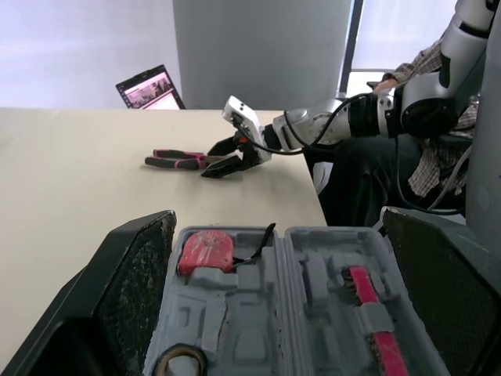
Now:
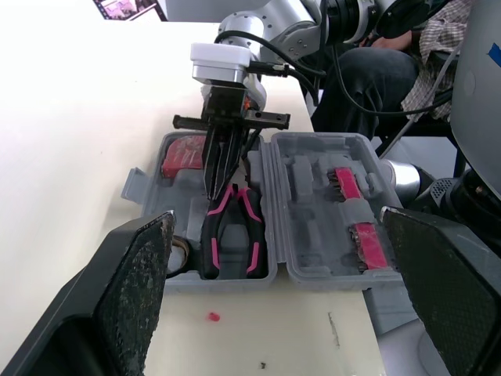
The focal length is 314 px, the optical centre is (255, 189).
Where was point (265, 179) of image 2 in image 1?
[280, 279]
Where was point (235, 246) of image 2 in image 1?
[250, 357]
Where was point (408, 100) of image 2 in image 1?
[414, 177]
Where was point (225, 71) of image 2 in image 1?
moved
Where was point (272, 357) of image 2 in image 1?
out of view
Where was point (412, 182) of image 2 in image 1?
hidden
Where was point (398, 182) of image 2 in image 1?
hidden
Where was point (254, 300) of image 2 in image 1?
out of view
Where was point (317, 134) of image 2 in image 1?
[330, 228]
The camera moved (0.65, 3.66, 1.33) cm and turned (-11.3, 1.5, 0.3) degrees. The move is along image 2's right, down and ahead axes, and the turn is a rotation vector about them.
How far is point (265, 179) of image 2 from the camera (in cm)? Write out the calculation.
Same point in image 1: (280, 279)
Lens distortion: small
Without the rotation = (280, 279) rotated by (11.3, -1.5, -0.3) degrees = (271, 215)
Parallax in y = 215 - 179 = 36 px
Pixels from centre = 215 - 189 = 26 px
Depth = (focal length * move down - pixels from centre * move ahead) / parallax = (314 * 3.66 - 26 * 1.33) / 36 = (1149.24 - 34.58) / 36 = 1114.66 / 36 = 31.0 cm
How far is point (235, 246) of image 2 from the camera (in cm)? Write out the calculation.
Same point in image 1: (250, 357)
Lens distortion: small
Without the rotation = (250, 357) rotated by (11.3, -1.5, -0.3) degrees = (243, 284)
Parallax in y = 284 - 246 = 38 px
Pixels from centre = 284 - 189 = 95 px
Depth = (focal length * move down - pixels from centre * move ahead) / parallax = (314 * 3.66 - 95 * 1.33) / 38 = (1149.24 - 126.35) / 38 = 1022.89 / 38 = 26.9 cm
